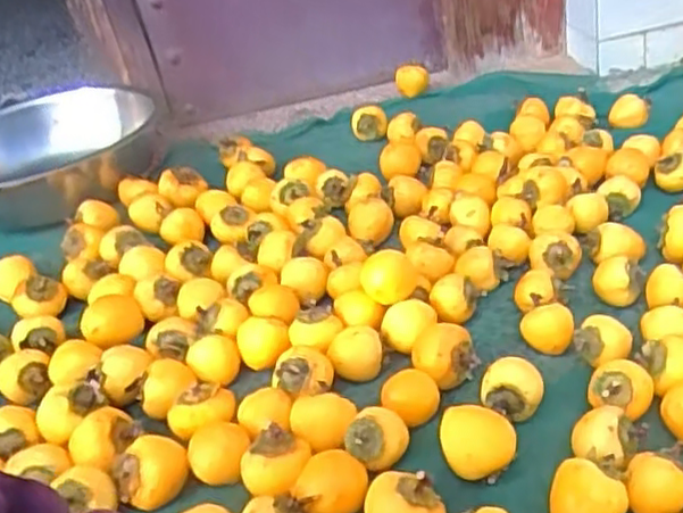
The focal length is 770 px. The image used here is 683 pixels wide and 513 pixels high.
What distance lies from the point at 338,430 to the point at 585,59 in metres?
1.022

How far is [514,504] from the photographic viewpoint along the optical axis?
0.699 metres

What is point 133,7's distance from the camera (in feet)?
5.029

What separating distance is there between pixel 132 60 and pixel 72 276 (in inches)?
25.10

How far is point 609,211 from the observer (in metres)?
1.044

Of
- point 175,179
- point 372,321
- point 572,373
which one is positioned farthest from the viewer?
point 175,179

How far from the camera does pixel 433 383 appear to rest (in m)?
0.801

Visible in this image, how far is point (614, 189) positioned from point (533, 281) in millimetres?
248

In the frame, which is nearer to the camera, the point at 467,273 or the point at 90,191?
the point at 467,273

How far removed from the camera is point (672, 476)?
2.086 feet

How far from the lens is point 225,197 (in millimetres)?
1204

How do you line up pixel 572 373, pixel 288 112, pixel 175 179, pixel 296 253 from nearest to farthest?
pixel 572 373 → pixel 296 253 → pixel 175 179 → pixel 288 112

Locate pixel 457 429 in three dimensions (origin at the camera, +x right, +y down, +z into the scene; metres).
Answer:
(0.110, 0.164, 0.720)

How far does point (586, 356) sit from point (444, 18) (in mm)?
908

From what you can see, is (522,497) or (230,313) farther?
(230,313)

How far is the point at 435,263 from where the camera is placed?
0.966 metres

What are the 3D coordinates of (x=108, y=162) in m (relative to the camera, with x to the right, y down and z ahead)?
(-0.371, -0.153, 1.330)

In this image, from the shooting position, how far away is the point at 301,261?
1012 millimetres

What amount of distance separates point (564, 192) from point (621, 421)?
0.418 meters

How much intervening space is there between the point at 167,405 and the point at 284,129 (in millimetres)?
772

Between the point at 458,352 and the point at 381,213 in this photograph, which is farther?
the point at 381,213

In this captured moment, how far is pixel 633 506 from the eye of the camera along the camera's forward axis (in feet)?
2.101

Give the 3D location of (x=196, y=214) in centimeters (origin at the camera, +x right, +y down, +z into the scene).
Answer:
(-21.0, -6.2, 119.2)
